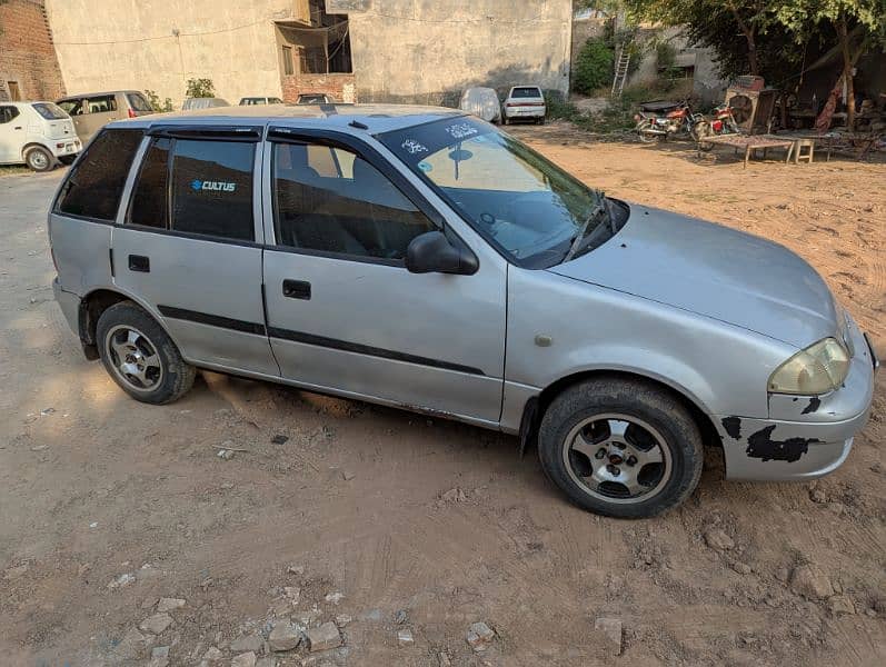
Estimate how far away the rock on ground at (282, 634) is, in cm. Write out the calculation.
Edge pixels: (267, 637), (302, 637)
Actual size ≈ 13.0 cm
Size in the image = 302 - 267 = 35 px
Focal length ≈ 630 px
Depth = focal length * actual size / size in the image = 630 * 13.0 / 35 = 234.0 cm
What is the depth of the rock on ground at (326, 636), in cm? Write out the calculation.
Edge pixels: (307, 640), (340, 633)
Actual size ≈ 12.6 cm
Size in the image = sqrt((340 - 307)^2 + (640 - 633)^2) = 34 px
Depth = focal length * actual size / size in the image = 630 * 12.6 / 34 = 233.5 cm
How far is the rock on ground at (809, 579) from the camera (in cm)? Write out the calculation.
Edge pixels: (789, 582), (831, 582)
Actual size ≈ 16.7 cm
Size in the image = 831 - 789 = 42 px
Depth = focal length * actual size / size in the image = 630 * 16.7 / 42 = 250.5 cm
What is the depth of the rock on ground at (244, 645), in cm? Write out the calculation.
Edge pixels: (230, 645), (263, 643)
Actual size ≈ 12.2 cm
Size in the image = sqrt((263 - 230)^2 + (645 - 643)^2) = 33 px
Depth = focal length * actual size / size in the image = 630 * 12.2 / 33 = 232.9 cm
